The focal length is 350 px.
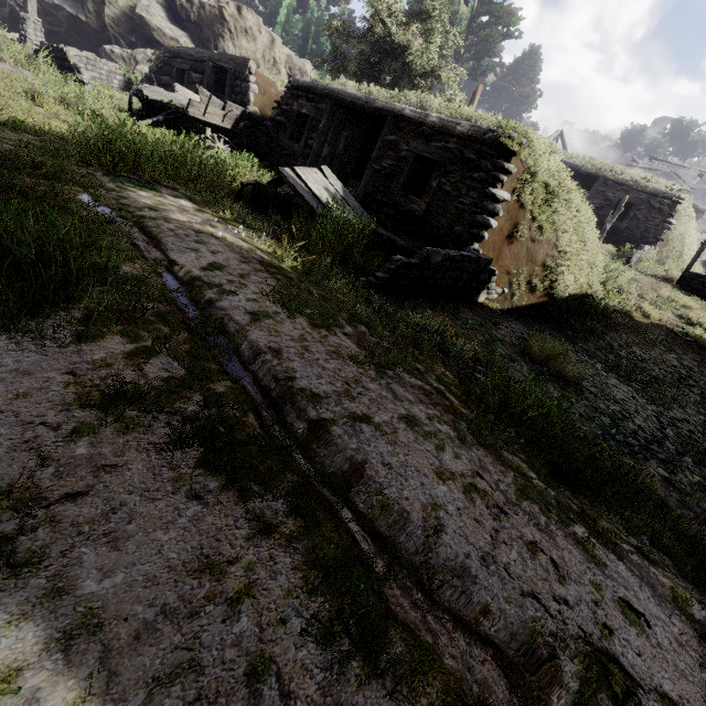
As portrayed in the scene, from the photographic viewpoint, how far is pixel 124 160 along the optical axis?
542cm

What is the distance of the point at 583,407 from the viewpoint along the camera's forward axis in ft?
15.6

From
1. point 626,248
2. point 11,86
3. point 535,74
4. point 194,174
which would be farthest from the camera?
point 535,74

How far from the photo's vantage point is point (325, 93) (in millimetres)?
10273

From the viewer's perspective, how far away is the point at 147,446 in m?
1.77

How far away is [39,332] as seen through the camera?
2.00 meters

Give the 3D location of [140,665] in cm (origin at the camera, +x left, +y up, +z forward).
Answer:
(67, -99, 111)

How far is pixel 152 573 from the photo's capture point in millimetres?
1332

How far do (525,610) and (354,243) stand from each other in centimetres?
549

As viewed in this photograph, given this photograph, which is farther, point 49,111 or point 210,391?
point 49,111

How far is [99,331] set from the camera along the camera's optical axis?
91.2 inches

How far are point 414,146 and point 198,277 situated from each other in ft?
22.5

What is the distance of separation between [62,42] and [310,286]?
81.2 feet

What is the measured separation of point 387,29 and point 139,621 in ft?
70.0

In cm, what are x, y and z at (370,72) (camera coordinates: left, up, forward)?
(-90, 1476, 1856)

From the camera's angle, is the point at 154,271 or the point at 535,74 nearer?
the point at 154,271

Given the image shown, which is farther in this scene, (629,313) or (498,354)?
(629,313)

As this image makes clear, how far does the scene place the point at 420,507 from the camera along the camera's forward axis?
2123 millimetres

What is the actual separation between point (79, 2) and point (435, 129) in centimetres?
2167

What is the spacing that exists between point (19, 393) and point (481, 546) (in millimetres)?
2569

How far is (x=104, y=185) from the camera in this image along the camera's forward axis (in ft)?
14.9

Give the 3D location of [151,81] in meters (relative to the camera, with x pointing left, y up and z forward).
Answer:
(8.52, 11.51, 14.95)

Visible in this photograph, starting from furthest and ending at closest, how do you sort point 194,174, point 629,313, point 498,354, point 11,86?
point 629,313, point 11,86, point 194,174, point 498,354
